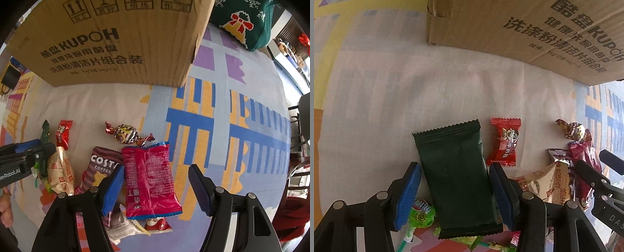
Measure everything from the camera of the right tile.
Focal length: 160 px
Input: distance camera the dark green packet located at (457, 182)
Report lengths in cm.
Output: About 10.6 cm.
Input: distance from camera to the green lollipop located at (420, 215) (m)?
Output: The camera is 0.099 m from the green lollipop located at (420, 215).
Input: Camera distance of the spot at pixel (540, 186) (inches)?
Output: 4.1 in or so.
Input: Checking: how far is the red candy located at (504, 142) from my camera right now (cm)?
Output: Estimated at 12.3 cm.
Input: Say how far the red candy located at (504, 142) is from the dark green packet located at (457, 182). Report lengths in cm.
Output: Around 4.8 cm, point to point.
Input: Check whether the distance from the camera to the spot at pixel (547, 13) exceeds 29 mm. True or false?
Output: True
